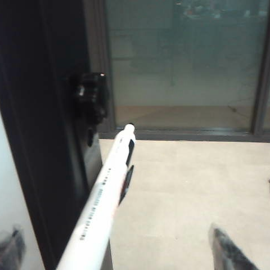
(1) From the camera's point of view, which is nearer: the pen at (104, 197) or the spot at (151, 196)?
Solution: The pen at (104, 197), by the look of it.
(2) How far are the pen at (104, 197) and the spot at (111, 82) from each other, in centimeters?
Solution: Roughly 163.6 centimeters.
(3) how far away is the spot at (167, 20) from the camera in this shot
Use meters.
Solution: That's 1.490 meters.
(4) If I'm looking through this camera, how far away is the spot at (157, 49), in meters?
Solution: Approximately 1.574 meters.
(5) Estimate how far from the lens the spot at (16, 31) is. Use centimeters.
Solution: 8.5 centimeters.
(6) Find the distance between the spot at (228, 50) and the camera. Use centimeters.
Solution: 152.3 centimeters, roughly.
